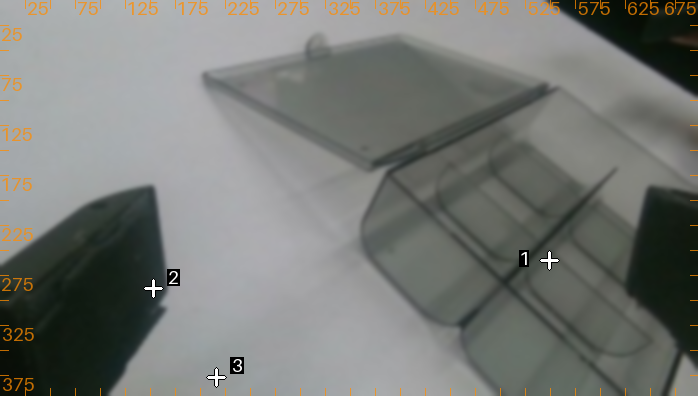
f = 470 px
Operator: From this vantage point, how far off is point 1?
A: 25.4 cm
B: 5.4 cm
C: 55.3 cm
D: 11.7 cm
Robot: A
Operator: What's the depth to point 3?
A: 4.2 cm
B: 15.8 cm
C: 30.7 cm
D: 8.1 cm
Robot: B
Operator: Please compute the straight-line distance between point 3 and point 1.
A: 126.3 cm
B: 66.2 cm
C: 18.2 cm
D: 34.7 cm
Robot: C
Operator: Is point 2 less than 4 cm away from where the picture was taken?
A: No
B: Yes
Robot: A
